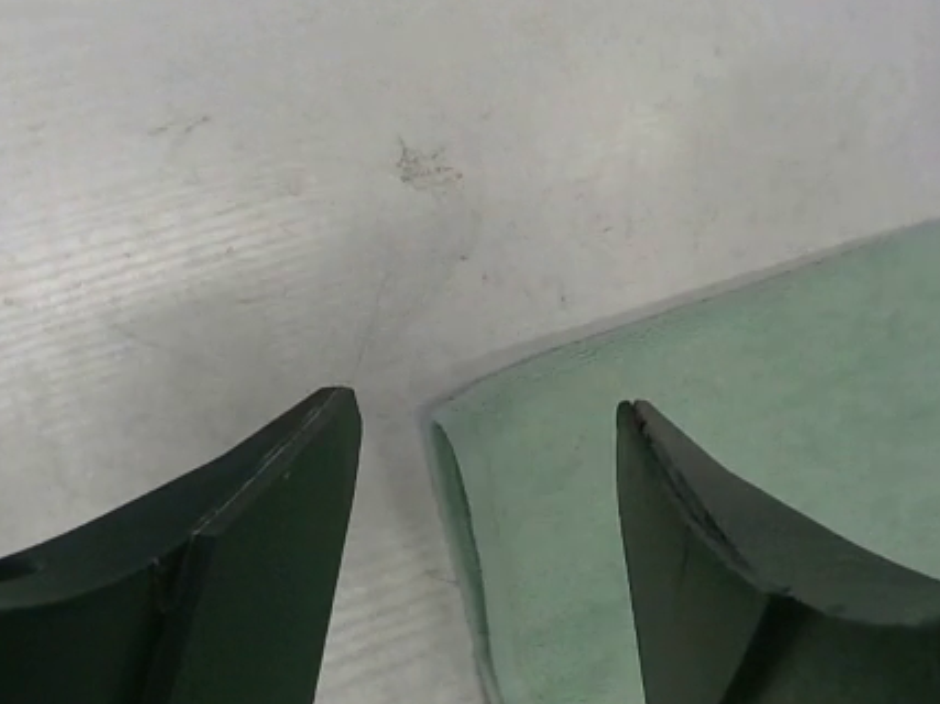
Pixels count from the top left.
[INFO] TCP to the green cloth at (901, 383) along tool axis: 10 cm
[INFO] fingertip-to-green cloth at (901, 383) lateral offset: Right: 14 cm
